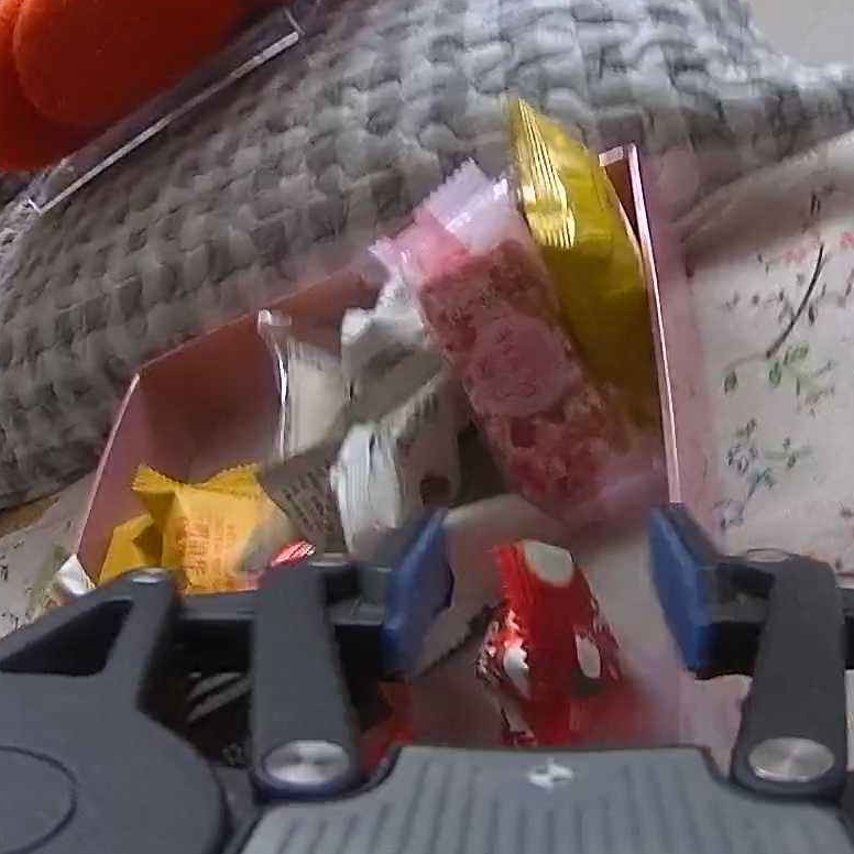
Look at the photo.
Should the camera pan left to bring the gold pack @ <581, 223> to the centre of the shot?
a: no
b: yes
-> a
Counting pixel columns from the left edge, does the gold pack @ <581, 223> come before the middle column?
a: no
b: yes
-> a
